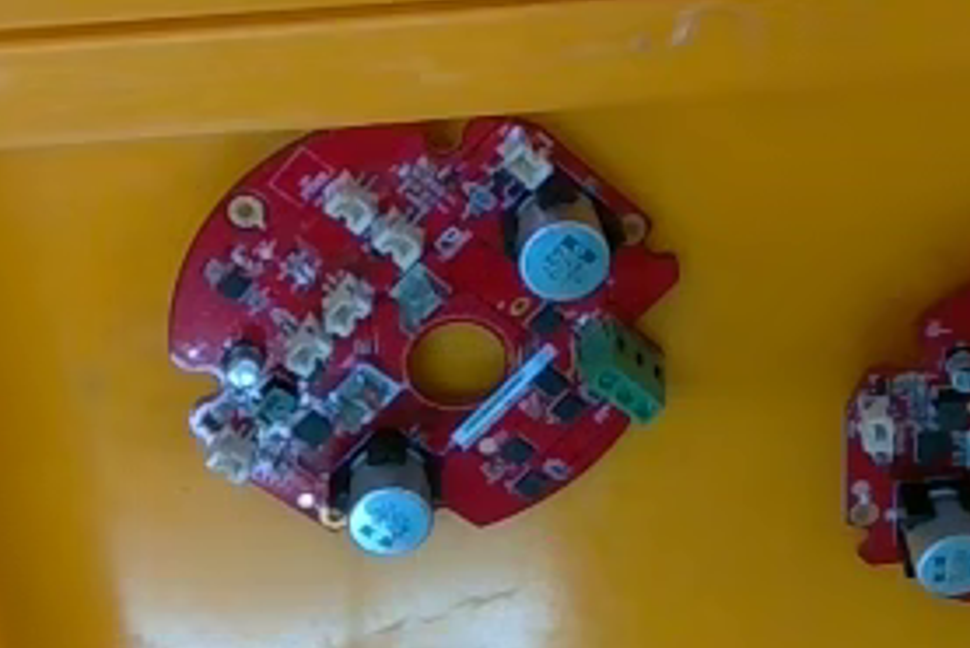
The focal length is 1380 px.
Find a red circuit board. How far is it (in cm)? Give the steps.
Position in the image: (271, 260)
Edges: (173, 322), (635, 322)
Span in the image = 635 - 173 = 462 px
True span ~ 8.6 cm
Depth = focal length * true span / span in the image = 1380 * 8.6 / 462 = 25.7 cm
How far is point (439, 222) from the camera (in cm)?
25.0
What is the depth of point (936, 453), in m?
0.274
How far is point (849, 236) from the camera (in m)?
0.267
